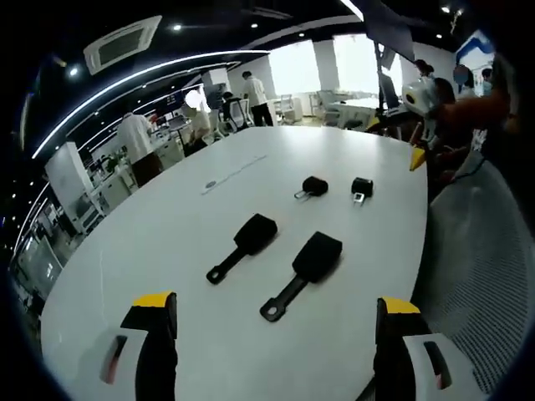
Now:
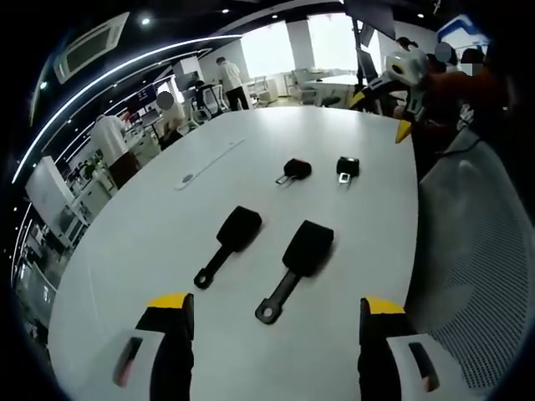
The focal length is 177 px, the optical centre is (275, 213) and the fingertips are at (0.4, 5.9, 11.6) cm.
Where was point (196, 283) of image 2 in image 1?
[208, 278]
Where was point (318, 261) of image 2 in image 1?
[325, 269]
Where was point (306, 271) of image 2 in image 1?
[312, 278]
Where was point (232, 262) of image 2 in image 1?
[246, 263]
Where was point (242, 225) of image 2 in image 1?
[258, 231]
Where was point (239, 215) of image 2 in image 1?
[257, 222]
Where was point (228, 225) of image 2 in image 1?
[245, 229]
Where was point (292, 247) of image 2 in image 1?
[302, 254]
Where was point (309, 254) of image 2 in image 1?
[317, 262]
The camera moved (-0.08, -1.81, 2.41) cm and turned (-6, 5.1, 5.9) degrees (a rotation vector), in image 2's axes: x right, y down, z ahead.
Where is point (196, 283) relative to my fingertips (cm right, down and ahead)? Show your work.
Match in image 1: (208, 278)
Lens distortion: too large to triangulate
Depth ~ 24.9 cm
Right of the camera ~ -12.8 cm
Down from the camera ~ 11.4 cm
From the fingertips = (right, down, depth) - fingertips = (-12.8, 11.4, 24.9) - (0.4, 5.9, 11.6) = (-13.2, 5.5, 13.3) cm
Would closing now pinch that exact spot? no
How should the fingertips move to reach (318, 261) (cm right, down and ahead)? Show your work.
Match in image 1: (325, 269)
Lens distortion: small
With the camera's turn undone = (325, 269) rotated by (6, -5.1, -5.9) degrees = (312, 244)
Disparity in y = 244 - 261 = -17 px
Pixels from centre = 244 - 213 = 31 px
Depth = (focal length * move down - pixels from centre * move ahead) / disparity = (177 * (-1.81) - 31 * 2.41) / (-17) = (-320.37 - 74.71) / (-17) = -395.08 / (-17) = 23.2 cm
Right of the camera ~ 5.8 cm
Down from the camera ~ 6.6 cm
From the fingertips = (right, down, depth) - fingertips = (5.8, 6.6, 23.2) - (0.4, 5.9, 11.6) = (5.4, 0.7, 11.6) cm
Would closing now pinch that exact spot? no
